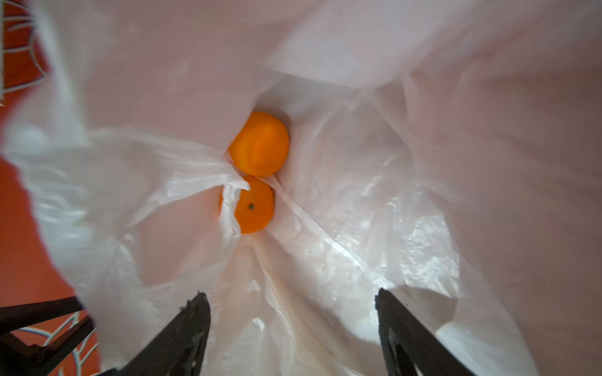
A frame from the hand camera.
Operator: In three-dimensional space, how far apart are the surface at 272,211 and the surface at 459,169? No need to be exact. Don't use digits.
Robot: Twenty-one centimetres
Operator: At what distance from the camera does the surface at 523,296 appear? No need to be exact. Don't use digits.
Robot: Twelve centimetres
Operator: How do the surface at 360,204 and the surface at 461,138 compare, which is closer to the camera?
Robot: The surface at 461,138
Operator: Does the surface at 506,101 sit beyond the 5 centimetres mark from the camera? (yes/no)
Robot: Yes
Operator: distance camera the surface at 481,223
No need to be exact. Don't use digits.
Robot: Thirteen centimetres
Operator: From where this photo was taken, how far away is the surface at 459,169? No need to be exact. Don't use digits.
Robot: Fourteen centimetres
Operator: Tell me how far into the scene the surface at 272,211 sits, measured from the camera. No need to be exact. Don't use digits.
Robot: Twenty-nine centimetres
